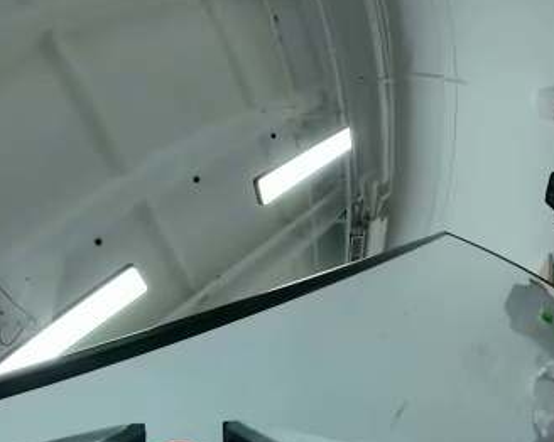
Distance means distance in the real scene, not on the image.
- How far is pixel column 176, row 154 located from pixel column 255, row 213?
- Approximately 1.2 meters.
- How far away from the viewer does pixel column 255, row 213 sit?
- It's roughly 3.1 meters from the lens.
- What depth would a depth sensor at the camera report for pixel column 117, row 240?
- It's roughly 1.9 meters from the lens.
- How much distance lies between pixel column 117, row 240 and pixel column 103, row 270, point to point?
- Roughly 0.3 meters.
- distance from camera to pixel column 260, row 318?
- Around 0.2 meters.
- Which is nearer to the camera, would you say: pixel column 244, row 145 or pixel column 191, row 156?
- Pretty sure it's pixel column 191, row 156.
- Could you estimate how far pixel column 176, row 154 is from the camera?
- 2.2 meters from the camera.
- Depth of pixel column 103, row 270 from the viewer?
- Close to 1.8 meters.
